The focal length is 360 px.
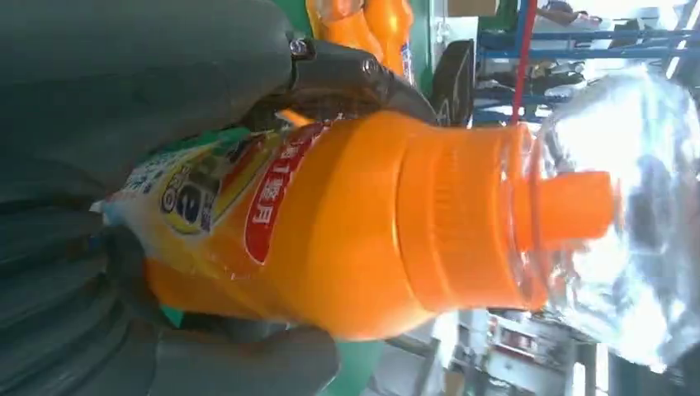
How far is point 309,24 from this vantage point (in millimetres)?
404

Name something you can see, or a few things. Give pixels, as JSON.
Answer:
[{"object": "bottle", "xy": [371, 223]}]
